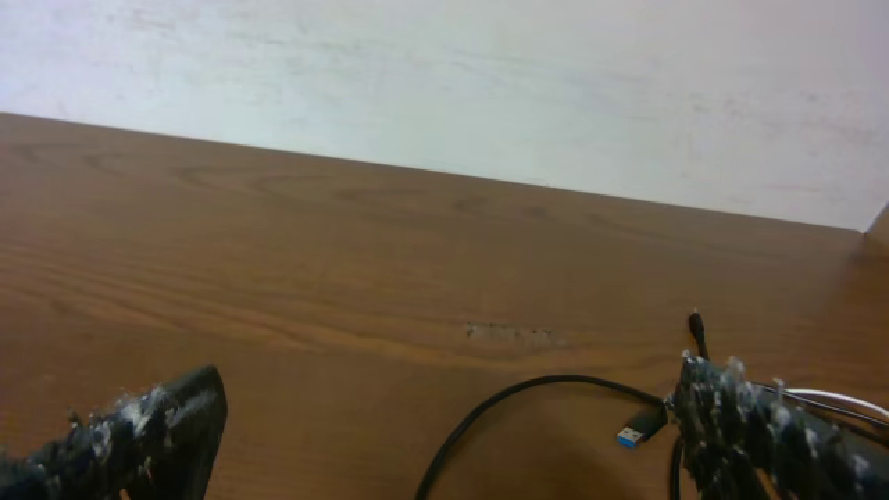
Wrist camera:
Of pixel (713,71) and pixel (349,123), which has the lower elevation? pixel (349,123)
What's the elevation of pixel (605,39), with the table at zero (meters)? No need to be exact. about 0.19 metres
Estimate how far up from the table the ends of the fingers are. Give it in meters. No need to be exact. about 0.16 metres
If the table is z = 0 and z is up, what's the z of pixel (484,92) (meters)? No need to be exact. about 0.11 metres
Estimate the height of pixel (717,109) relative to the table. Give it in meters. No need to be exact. about 0.13 metres
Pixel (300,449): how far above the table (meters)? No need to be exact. about 0.00 metres
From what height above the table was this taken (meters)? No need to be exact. about 0.24 metres
